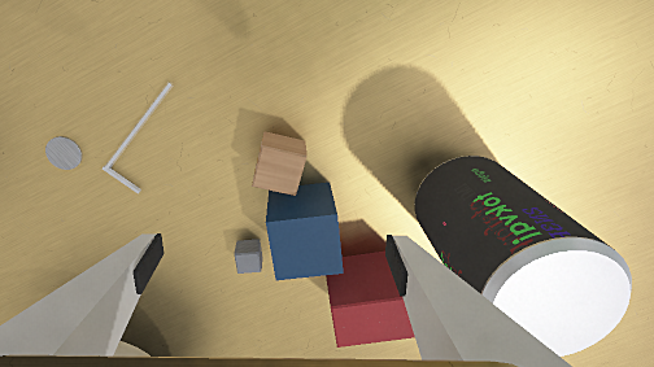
Q: Is the cube at (304,232) leftward or rightward of the gripper?
A: right
Q: Is the can leftward or rightward of the gripper?
A: right
Q: Is the block at (248,256) leftward or rightward of the gripper?
A: left
